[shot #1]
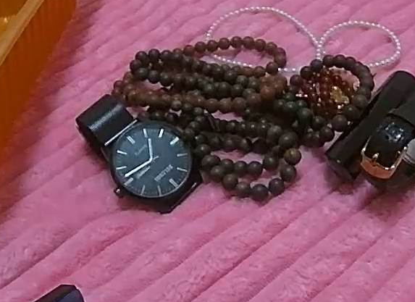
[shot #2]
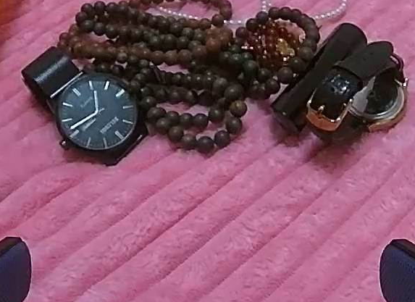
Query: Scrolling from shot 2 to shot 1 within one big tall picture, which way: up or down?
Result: up
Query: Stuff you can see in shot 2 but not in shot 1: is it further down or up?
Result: down
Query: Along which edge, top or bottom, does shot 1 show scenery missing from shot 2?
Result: top
